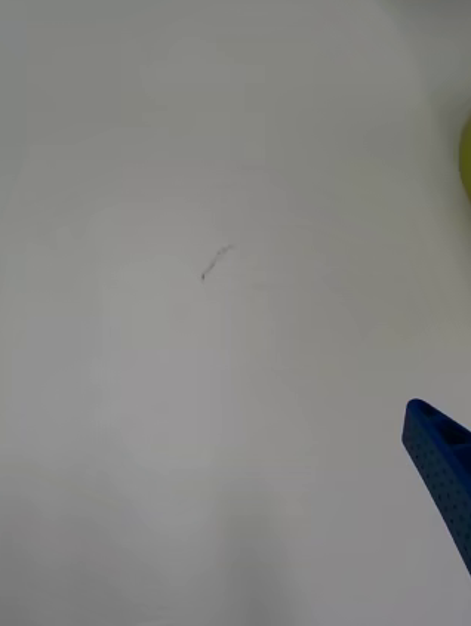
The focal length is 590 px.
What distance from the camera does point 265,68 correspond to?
1.342ft

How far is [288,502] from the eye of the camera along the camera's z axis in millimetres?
323

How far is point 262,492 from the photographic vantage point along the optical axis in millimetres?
322

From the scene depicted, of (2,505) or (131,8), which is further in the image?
(131,8)

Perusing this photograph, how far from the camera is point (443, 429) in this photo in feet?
0.541

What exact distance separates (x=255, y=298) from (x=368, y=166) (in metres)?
0.130

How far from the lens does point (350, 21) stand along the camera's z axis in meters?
0.441

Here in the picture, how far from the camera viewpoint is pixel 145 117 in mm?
377

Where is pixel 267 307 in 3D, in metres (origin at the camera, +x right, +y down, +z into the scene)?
(0.019, -0.004, 0.354)

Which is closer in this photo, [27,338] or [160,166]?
[27,338]

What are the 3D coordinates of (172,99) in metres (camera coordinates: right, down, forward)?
(-0.043, -0.146, 0.385)

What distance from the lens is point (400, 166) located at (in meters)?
0.407

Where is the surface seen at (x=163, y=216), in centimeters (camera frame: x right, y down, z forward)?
(-4.5, -6.0, 35.8)

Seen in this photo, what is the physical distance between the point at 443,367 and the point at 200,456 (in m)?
0.159

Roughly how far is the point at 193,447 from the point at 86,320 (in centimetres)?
9.2

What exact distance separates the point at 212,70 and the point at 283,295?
172 millimetres

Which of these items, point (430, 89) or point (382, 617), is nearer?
point (382, 617)

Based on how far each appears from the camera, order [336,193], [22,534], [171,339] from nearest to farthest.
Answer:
[22,534] → [171,339] → [336,193]

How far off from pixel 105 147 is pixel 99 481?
0.669 ft

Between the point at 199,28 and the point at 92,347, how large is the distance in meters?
0.247

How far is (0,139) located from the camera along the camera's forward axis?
351mm

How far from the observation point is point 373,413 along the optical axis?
0.349m

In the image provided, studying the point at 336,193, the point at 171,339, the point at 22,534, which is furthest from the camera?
the point at 336,193
